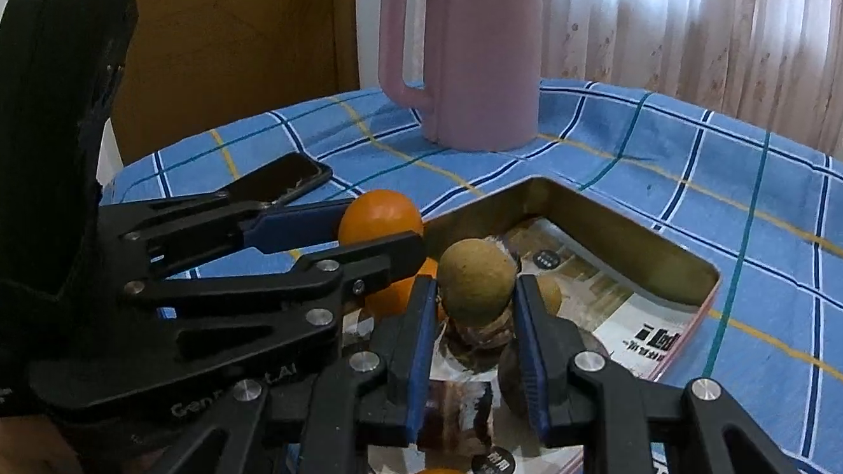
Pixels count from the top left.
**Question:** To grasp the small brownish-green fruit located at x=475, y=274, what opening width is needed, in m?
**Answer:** About 0.02 m across.

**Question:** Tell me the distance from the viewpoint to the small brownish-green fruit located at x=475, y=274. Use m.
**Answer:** Approximately 0.11 m.

